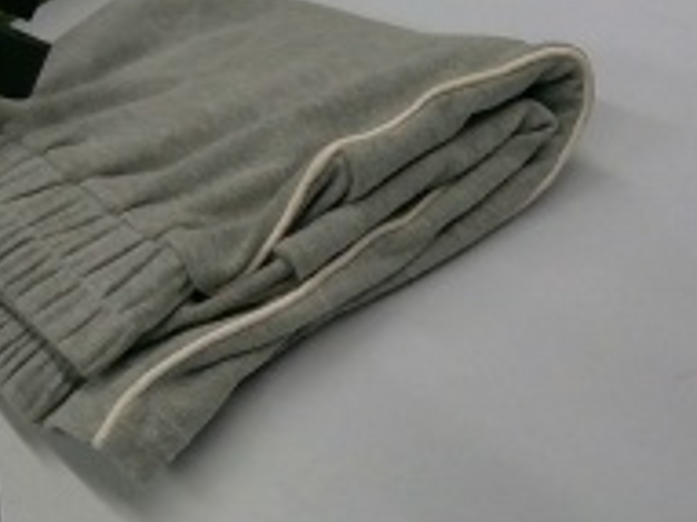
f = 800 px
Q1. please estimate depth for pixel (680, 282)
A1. 0.230 m

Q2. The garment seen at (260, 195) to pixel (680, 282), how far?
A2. 0.125 m

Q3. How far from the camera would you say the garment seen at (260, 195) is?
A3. 0.246 m

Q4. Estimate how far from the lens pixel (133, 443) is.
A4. 0.195 m

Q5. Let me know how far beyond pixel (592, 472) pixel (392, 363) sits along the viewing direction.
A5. 0.035 m

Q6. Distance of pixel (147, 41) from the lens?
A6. 0.345 m

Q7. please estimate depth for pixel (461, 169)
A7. 0.245 m

